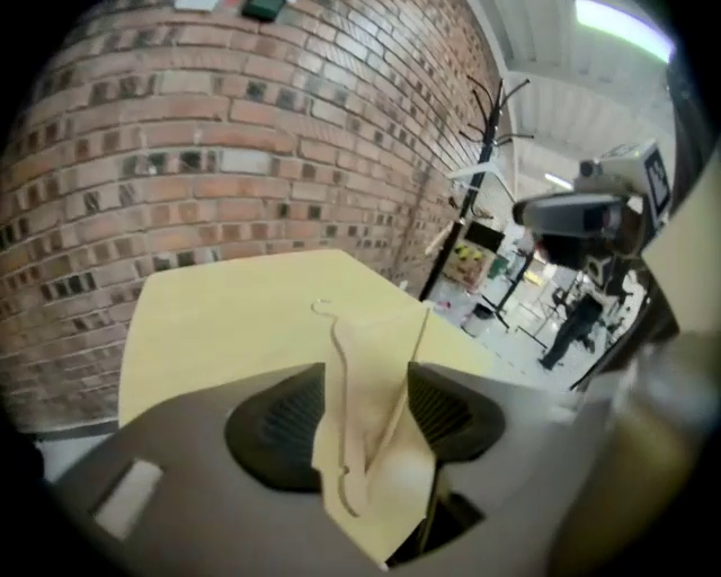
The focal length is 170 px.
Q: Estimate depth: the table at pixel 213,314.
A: 0.239 m
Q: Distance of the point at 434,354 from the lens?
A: 0.302 m
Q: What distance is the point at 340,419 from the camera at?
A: 0.171 m
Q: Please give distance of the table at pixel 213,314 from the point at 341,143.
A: 0.552 m
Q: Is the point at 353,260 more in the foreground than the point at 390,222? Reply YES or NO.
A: YES
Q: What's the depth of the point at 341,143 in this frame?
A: 0.426 m
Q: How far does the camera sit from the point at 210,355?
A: 0.181 m
